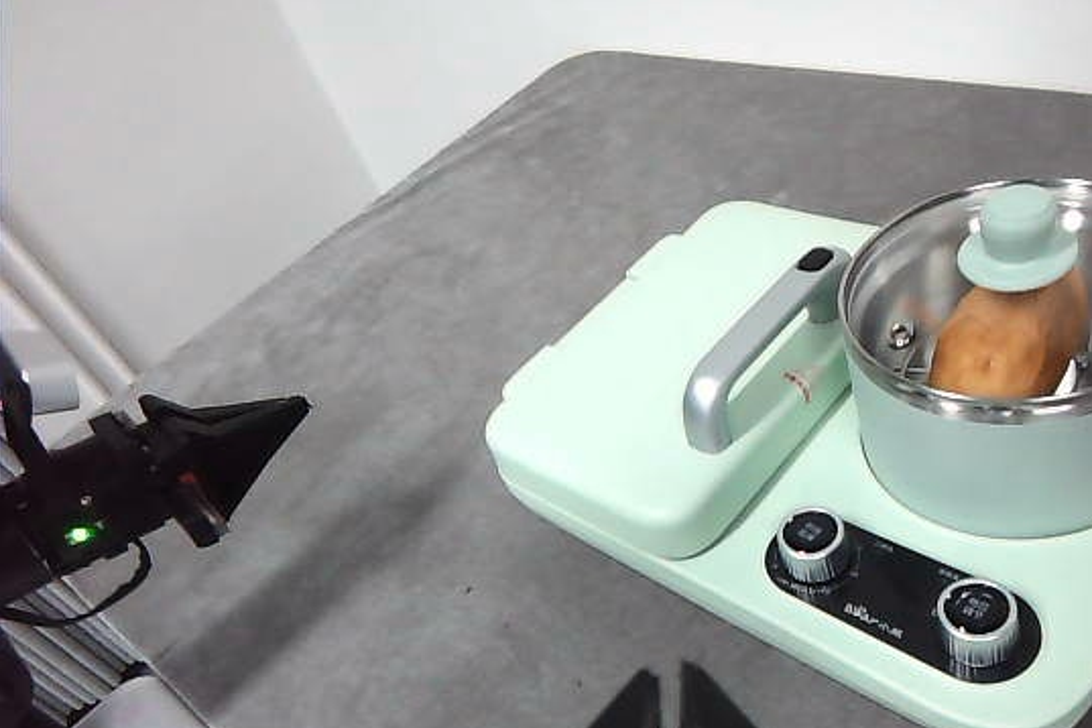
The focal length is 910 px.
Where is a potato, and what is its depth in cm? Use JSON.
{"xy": [1007, 344], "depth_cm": 40.7}
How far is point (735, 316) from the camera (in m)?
0.538
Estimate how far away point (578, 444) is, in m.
0.505
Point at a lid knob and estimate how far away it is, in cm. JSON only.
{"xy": [1021, 249], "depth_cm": 38.9}
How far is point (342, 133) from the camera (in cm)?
157.2
